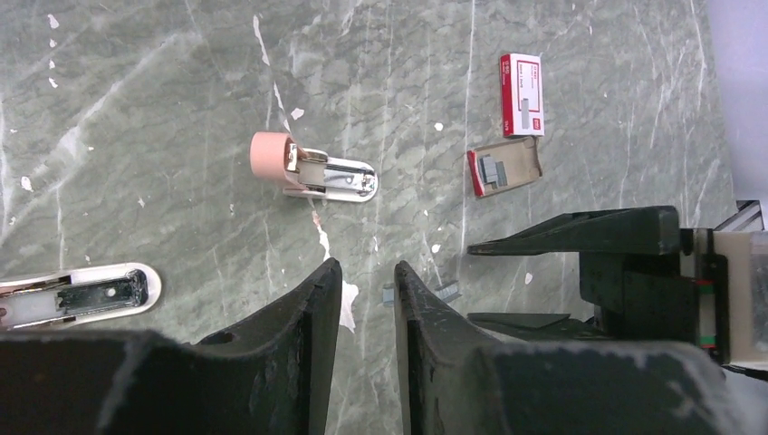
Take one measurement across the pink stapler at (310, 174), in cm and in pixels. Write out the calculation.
True size ≈ 3.0 cm
Opposite edges: (302, 197), (320, 150)
Apparent size = √((320 - 302)² + (197 - 150)²) = 50 px
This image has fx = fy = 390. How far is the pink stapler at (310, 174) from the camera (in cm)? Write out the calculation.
Depth = focal length × true size / apparent size = 390 × 3.0 / 50 = 23.4 cm
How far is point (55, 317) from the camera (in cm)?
18.0
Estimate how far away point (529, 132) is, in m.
0.34
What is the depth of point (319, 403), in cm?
9.9
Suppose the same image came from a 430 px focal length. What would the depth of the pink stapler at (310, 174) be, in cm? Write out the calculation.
Depth = focal length × true size / apparent size = 430 × 3.0 / 50 = 25.8 cm
